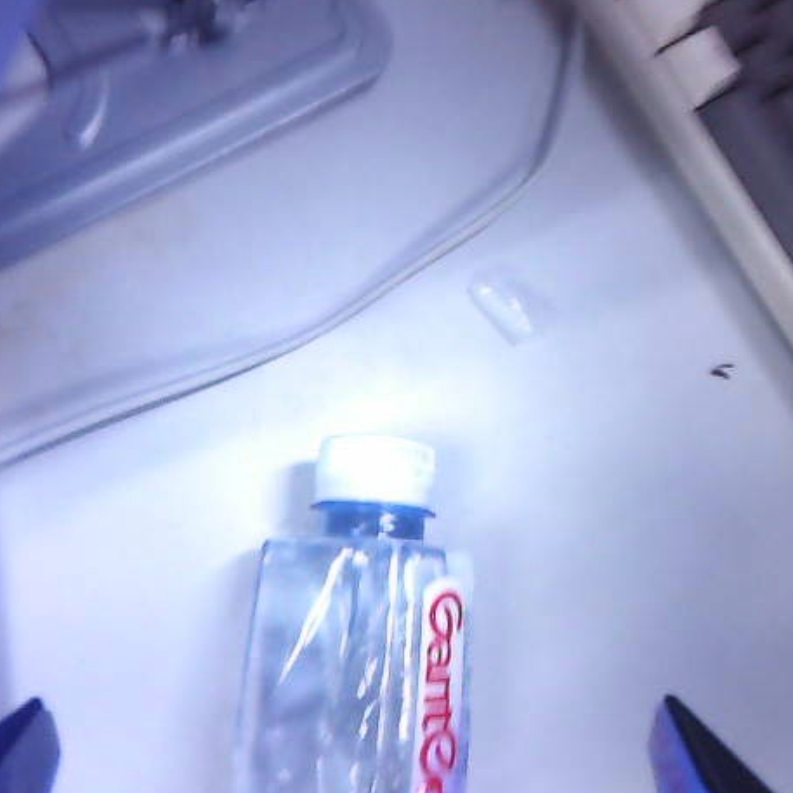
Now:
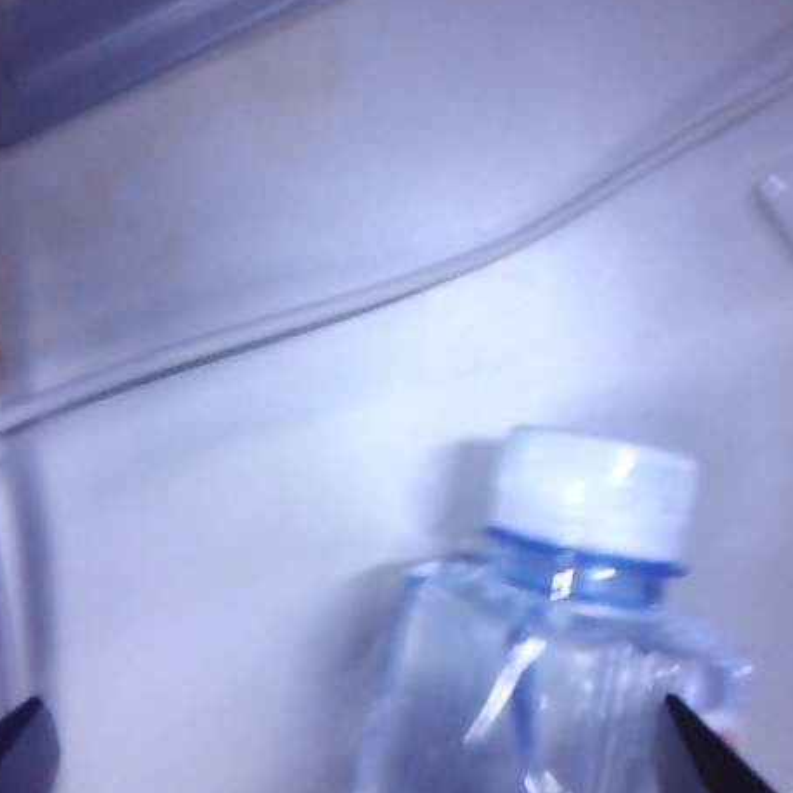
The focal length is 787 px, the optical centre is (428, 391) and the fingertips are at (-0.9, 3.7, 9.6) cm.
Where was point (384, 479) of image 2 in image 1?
[239, 494]
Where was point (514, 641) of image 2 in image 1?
[335, 559]
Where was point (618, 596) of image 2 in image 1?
[395, 532]
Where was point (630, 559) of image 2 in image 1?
[400, 506]
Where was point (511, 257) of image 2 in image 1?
[316, 340]
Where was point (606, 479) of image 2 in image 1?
[375, 456]
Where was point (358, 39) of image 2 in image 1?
[207, 204]
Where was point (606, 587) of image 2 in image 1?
[387, 527]
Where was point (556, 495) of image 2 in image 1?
[352, 473]
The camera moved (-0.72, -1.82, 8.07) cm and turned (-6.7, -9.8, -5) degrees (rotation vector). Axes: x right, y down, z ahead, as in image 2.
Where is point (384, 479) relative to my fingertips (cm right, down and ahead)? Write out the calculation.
In image 1: (239, 494)
Lens distortion: small
Without the rotation = (239, 494) rotated by (6.7, 9.8, 5) degrees = (374, 389)
Disparity in y = 389 - 479 = -90 px
Pixels from centre = 389 - 391 = -2 px
Depth = (focal length × move down - pixels from centre × move ahead) / disparity = (787 × (-1.82) - (-2) × 8.07) / (-90) = (-1432.34 - (-16.14)) / (-90) = -1416.2 / (-90) = 15.7 cm
Right of the camera = (x - centre x) × depth / focal length = (384 - 428) × 15.7 / 787 = -0.9 cm
Down from the camera = (y - centre y) × depth / focal length = (479 - 391) × 15.7 / 787 = 1.8 cm
Offset = (right, down, depth) - fingertips = (-0.9, 1.8, 15.7) - (-0.9, 3.7, 9.6) = (0.0, -1.9, 6.1) cm
If I closed now, would that point be between the fingertips? no
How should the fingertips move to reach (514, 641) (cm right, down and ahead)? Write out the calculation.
In image 1: (335, 559)
Lens distortion: small
Without the rotation = (335, 559) rotated by (6.7, 9.8, 5) degrees = (461, 461)
Disparity in y = 461 - 641 = -180 px
Pixels from centre = 461 - 391 = 70 px
Depth = (focal length × move down - pixels from centre × move ahead) / disparity = (787 × (-1.82) - 70 × 8.07) / (-180) = (-1432.34 - 564.9) / (-180) = -1997.24 / (-180) = 11.1 cm
Right of the camera = (x - centre x) × depth / focal length = (514 - 428) × 11.1 / 787 = 1.2 cm
Down from the camera = (y - centre y) × depth / focal length = (641 - 391) × 11.1 / 787 = 3.5 cm
Offset = (right, down, depth) - fingertips = (1.2, 3.5, 11.1) - (-0.9, 3.7, 9.6) = (2.1, -0.2, 1.5) cm
If I closed now, would that point be between the fingertips? maybe
